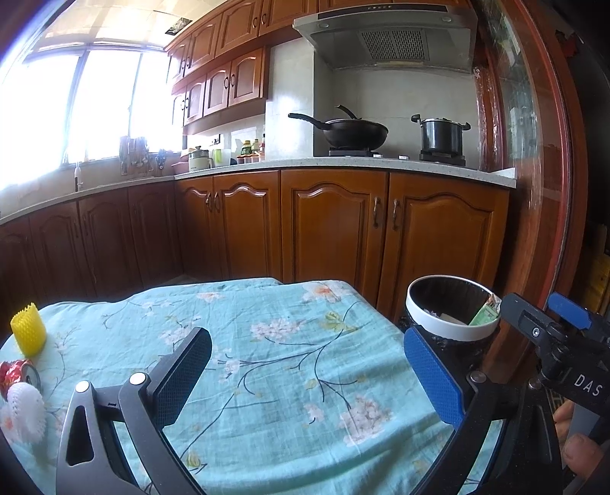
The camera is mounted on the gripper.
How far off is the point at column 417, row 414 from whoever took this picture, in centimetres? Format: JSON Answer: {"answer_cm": 18.4}
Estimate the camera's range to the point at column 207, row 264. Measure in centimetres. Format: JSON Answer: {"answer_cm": 136.6}
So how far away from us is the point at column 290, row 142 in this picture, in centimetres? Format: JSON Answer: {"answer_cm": 119.3}
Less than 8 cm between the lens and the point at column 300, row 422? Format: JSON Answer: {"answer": false}
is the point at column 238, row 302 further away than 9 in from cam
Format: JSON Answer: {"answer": true}
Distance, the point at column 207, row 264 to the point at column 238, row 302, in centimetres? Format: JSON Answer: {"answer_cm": 105.9}
